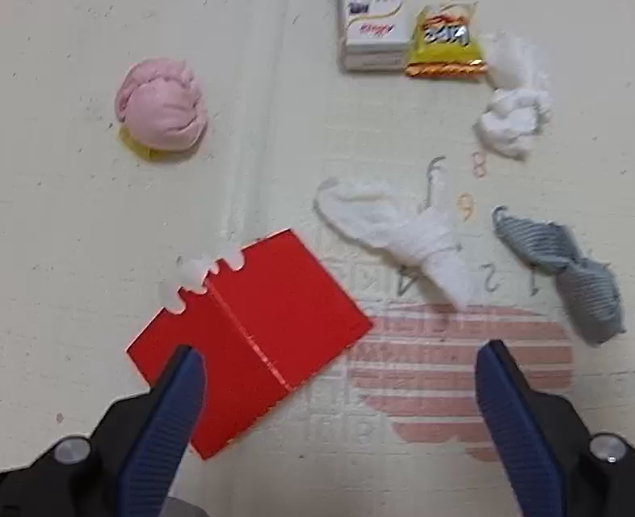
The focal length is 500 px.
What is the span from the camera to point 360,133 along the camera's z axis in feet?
1.200

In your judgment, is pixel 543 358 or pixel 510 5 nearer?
pixel 543 358

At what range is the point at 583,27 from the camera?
405 mm

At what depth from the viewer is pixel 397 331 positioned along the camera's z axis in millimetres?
325

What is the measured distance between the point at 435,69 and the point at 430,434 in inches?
10.97

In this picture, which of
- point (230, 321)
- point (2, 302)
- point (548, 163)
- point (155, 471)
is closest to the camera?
point (155, 471)

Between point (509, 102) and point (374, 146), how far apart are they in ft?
0.365

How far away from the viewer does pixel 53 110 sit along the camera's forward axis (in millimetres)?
367

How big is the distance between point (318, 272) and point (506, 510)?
21.1 centimetres

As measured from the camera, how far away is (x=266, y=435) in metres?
0.302

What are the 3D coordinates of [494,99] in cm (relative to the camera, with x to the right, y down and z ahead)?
(13.8, -12.3, 35.7)

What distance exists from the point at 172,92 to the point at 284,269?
14.4cm

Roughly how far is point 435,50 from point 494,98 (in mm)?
63

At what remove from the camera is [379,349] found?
0.321 metres

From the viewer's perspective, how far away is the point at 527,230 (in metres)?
0.336

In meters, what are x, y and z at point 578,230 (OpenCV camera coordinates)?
(0.203, -0.019, 0.348)

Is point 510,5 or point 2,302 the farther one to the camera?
point 510,5

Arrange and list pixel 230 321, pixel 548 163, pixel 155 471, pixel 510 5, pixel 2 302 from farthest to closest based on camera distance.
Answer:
pixel 510 5
pixel 548 163
pixel 2 302
pixel 230 321
pixel 155 471

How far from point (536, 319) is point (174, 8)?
40.2 centimetres

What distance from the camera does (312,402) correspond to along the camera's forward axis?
31.0 centimetres

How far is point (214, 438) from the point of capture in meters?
0.285

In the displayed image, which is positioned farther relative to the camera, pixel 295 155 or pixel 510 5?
pixel 510 5

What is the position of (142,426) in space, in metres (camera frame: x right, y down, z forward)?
(-0.034, 0.033, 0.088)
